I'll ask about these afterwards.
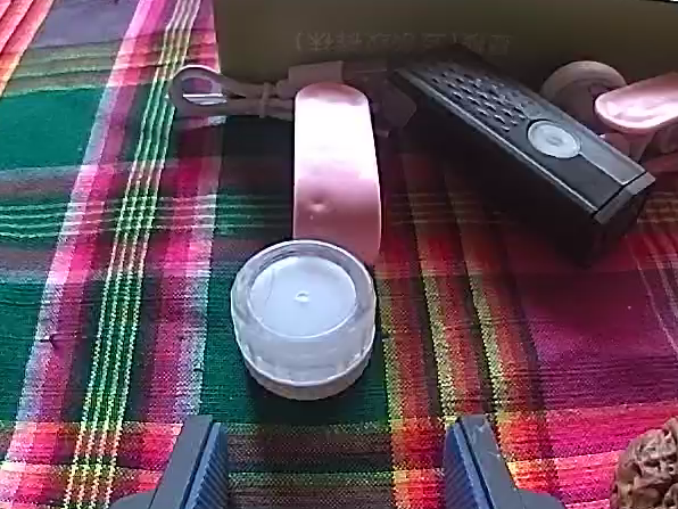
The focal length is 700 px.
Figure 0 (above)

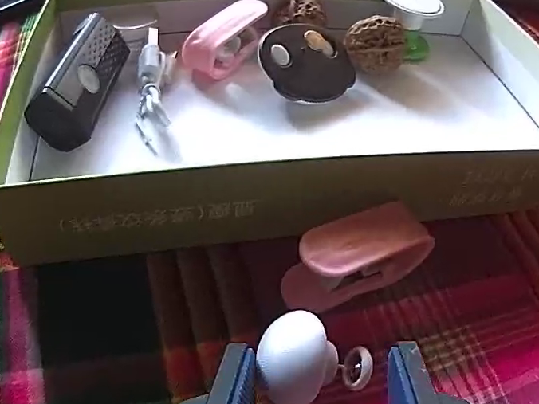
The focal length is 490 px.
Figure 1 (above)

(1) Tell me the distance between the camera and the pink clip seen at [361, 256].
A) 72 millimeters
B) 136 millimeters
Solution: B
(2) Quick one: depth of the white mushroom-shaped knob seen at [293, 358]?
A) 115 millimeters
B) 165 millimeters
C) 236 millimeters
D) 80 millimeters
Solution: A
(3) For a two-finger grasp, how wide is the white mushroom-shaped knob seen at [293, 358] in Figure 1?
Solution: 22 millimeters
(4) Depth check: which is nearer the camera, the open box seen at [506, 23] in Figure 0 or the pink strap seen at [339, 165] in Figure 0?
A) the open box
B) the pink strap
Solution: B
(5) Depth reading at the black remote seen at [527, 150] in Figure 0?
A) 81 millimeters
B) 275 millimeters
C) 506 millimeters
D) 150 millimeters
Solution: D
